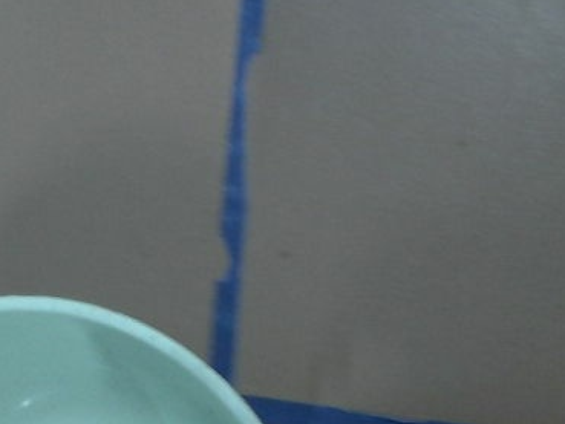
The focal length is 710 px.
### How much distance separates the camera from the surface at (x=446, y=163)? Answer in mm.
around 249 mm

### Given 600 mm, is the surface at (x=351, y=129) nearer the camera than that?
yes

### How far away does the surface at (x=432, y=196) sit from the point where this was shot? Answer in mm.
around 248 mm

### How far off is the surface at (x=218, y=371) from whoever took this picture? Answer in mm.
around 255 mm

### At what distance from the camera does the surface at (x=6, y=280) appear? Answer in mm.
around 277 mm

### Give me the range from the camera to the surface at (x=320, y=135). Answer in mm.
around 258 mm

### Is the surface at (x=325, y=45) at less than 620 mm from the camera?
yes

